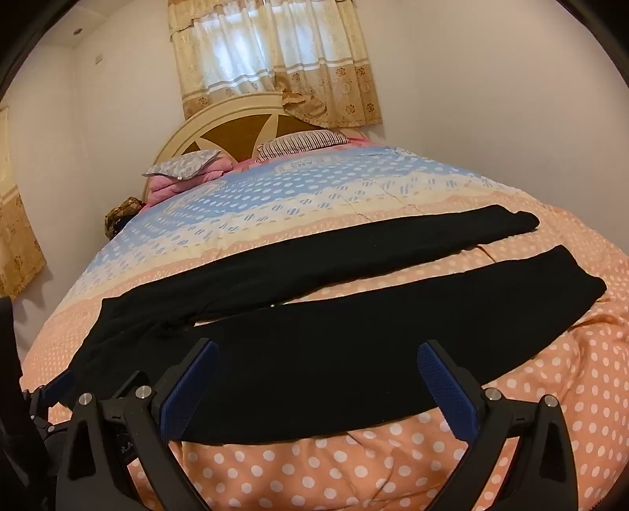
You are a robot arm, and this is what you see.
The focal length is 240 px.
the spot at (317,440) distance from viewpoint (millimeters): 155
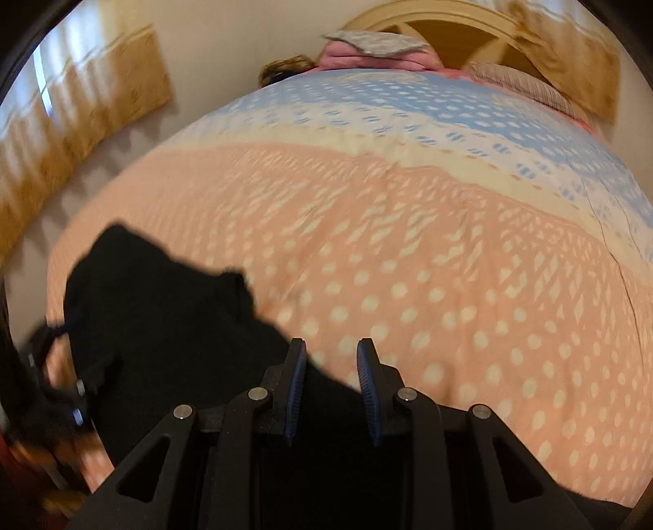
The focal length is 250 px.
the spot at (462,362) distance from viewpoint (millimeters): 119
